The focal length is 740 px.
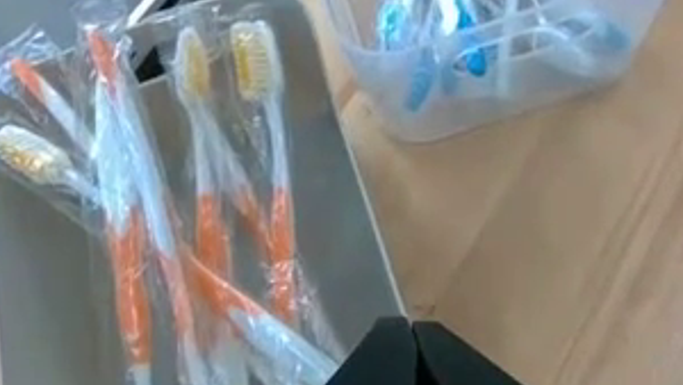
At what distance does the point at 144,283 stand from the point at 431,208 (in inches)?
5.08

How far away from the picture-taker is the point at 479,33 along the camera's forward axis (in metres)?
0.279

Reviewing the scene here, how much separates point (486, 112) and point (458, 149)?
21 mm

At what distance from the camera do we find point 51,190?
0.280 meters

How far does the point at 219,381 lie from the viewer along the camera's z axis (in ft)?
0.868

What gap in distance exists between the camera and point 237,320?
10.62 inches

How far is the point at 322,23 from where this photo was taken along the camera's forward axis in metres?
0.384

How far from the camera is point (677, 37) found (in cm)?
34.2

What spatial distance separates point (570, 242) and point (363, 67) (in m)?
0.113

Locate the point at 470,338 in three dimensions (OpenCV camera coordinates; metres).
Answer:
(0.053, 0.060, 0.300)

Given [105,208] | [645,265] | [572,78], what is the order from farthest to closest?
[572,78]
[645,265]
[105,208]

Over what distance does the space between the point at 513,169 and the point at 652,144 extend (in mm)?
60

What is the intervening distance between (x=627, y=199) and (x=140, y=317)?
205 mm

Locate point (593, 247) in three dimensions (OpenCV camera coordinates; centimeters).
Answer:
(10.5, 2.3, 30.6)

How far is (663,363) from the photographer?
281 millimetres

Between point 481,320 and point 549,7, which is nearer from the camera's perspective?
point 549,7

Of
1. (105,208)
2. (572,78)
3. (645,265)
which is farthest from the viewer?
(572,78)

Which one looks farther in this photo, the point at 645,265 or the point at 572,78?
the point at 572,78

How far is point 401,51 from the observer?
11.40 inches

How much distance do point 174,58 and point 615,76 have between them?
0.641 feet

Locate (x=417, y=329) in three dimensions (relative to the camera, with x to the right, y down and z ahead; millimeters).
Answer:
(11, 19, 101)

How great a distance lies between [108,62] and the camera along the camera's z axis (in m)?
0.265
